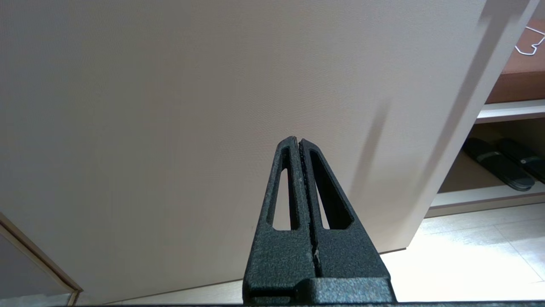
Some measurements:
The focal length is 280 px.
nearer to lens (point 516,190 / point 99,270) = Point 99,270
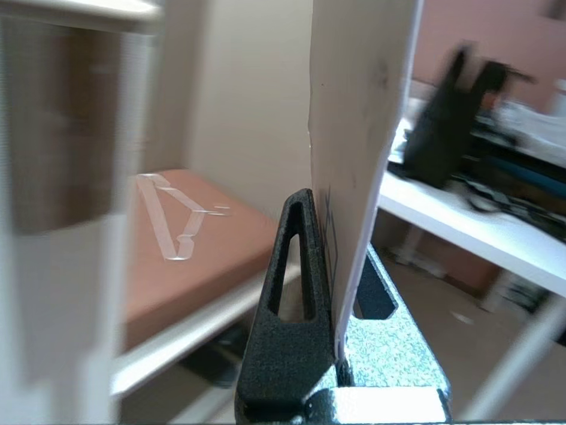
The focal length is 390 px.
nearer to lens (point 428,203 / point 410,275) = Point 428,203
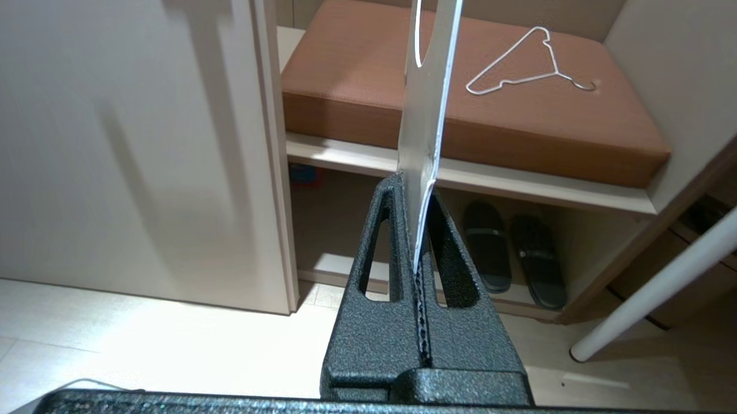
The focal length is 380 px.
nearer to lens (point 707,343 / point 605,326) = Point 605,326
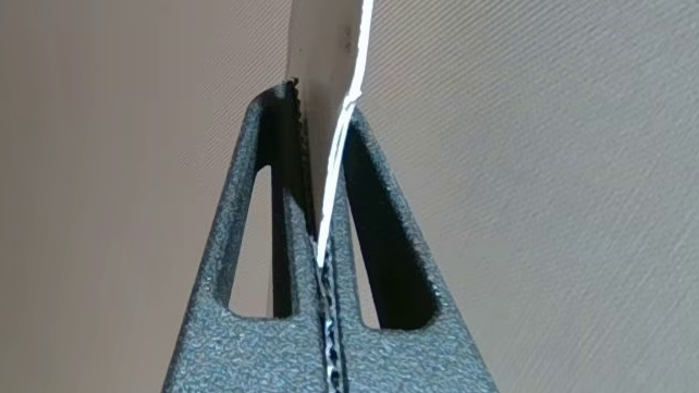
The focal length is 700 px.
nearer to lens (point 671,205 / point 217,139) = Point 671,205
